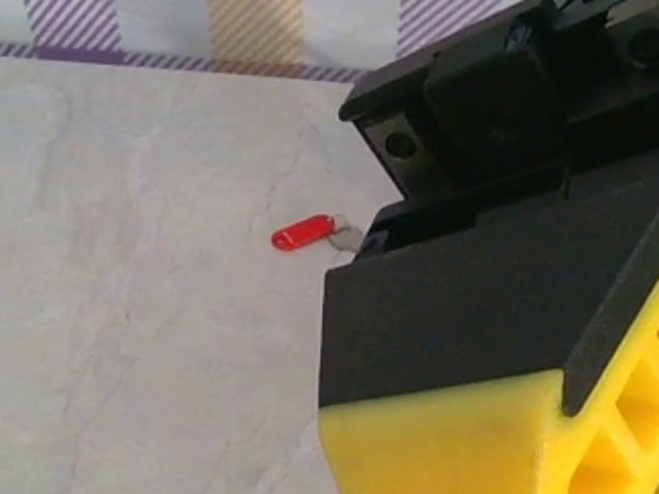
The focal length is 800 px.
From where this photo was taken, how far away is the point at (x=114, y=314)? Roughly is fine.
51 centimeters
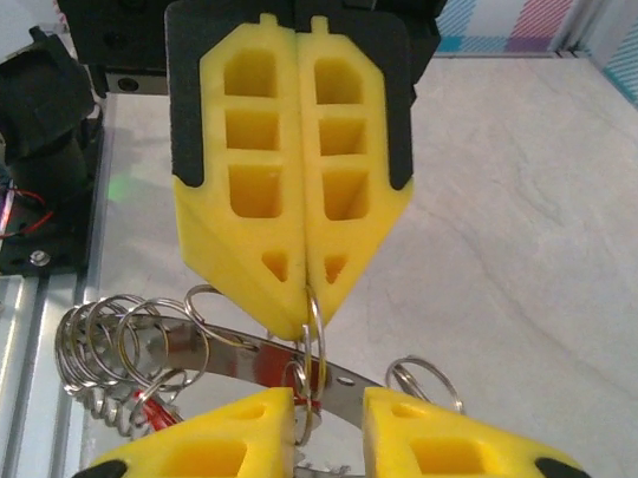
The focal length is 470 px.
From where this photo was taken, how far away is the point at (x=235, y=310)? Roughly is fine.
39 centimeters
